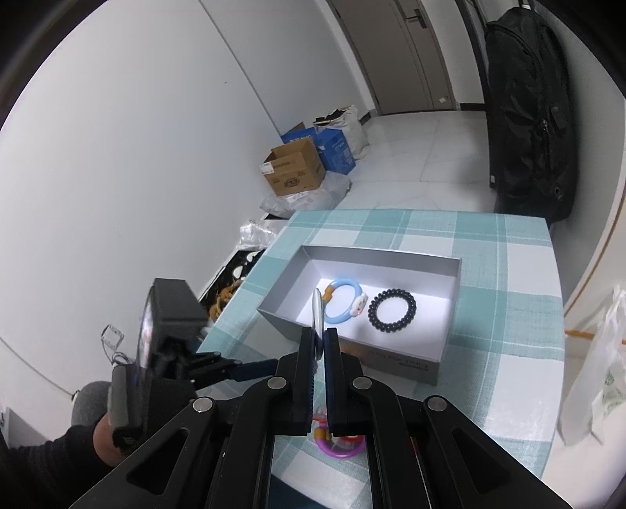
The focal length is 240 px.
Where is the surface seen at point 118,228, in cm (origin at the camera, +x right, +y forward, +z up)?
(-79.9, 69.7, 17.3)

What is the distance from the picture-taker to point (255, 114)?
1091mm

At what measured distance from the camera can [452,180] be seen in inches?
39.81

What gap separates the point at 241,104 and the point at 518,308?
54.34 inches

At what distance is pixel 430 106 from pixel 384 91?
1.592 feet

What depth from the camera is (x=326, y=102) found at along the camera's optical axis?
1553 millimetres

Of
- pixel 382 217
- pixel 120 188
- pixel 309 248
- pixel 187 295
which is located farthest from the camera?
pixel 120 188

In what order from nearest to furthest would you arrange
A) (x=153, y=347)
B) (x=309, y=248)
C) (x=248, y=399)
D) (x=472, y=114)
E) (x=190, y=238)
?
(x=248, y=399) → (x=153, y=347) → (x=309, y=248) → (x=190, y=238) → (x=472, y=114)

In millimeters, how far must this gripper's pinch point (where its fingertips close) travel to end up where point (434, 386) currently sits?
128

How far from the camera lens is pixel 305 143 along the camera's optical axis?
1.060 meters

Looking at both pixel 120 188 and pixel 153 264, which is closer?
pixel 120 188

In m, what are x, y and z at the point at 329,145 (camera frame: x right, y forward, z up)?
(0.053, 1.220, 0.709)

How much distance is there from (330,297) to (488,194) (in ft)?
3.320

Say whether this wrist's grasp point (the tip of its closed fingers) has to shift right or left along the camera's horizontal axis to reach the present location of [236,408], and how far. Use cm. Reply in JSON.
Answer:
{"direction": "left", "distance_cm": 2.9}

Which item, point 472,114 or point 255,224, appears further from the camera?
point 472,114

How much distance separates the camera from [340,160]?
131.6cm

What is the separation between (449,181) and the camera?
101.3 centimetres

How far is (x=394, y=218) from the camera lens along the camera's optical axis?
0.347 m

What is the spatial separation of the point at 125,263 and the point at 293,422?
104.4cm

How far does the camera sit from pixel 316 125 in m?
1.327

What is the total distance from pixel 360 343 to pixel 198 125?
1165 millimetres

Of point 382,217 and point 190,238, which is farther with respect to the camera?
point 190,238

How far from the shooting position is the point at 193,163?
2.957ft

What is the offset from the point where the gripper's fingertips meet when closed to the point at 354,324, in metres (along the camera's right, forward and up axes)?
(0.037, 0.126, -0.020)

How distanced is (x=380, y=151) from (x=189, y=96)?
1.252 metres

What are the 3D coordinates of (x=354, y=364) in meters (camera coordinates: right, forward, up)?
(0.014, 0.092, -0.037)

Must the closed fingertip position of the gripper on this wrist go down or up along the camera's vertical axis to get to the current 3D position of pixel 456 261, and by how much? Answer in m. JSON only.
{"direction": "up", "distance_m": 0.045}
